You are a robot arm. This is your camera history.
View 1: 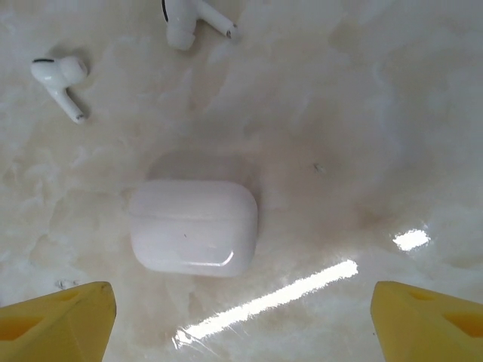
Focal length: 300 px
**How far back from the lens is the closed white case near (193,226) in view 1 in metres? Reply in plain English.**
0.136 m.

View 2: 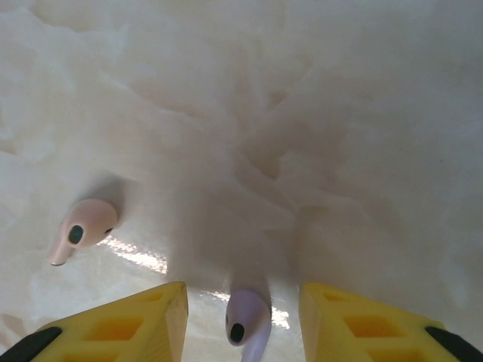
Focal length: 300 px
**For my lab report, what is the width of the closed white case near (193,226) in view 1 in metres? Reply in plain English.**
Close to 0.062 m.

